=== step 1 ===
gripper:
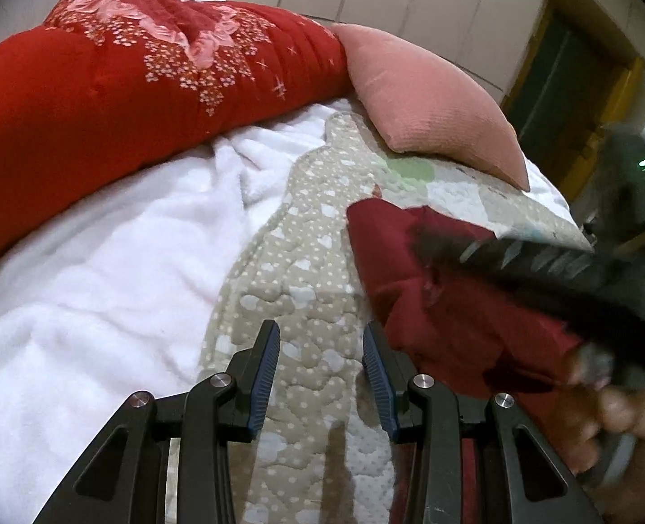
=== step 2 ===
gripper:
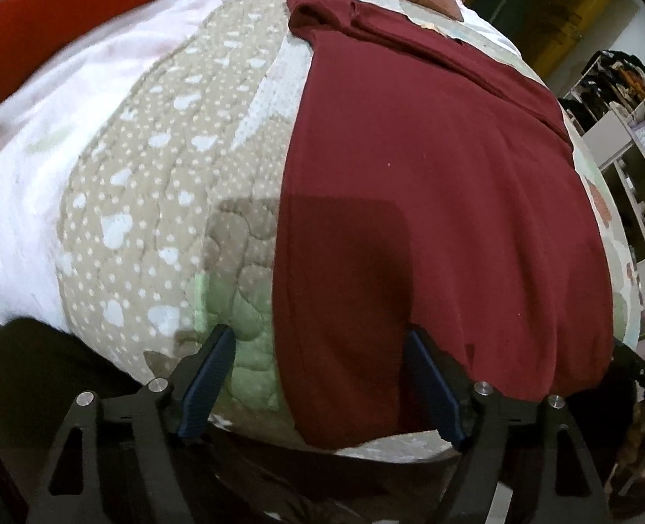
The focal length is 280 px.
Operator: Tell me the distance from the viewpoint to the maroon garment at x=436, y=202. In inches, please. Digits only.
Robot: 5.7
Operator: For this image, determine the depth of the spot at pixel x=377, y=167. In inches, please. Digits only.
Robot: 5.7
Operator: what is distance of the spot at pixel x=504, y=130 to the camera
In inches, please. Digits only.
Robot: 8.1
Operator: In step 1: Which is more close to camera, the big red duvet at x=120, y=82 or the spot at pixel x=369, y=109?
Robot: big red duvet at x=120, y=82
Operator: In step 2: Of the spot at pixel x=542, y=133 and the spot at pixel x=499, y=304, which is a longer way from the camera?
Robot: spot at pixel x=542, y=133
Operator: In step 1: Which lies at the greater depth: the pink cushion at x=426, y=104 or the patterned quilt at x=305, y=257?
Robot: pink cushion
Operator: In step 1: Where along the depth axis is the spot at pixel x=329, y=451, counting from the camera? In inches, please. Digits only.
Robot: 4.7
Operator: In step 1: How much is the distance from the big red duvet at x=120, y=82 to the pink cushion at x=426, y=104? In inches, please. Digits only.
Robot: 14.4
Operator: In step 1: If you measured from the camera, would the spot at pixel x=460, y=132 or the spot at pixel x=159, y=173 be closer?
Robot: spot at pixel x=159, y=173
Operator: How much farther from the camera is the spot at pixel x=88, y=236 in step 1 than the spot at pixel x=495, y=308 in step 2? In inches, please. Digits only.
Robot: 1.4
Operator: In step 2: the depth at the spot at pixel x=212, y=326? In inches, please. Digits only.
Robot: 4.1
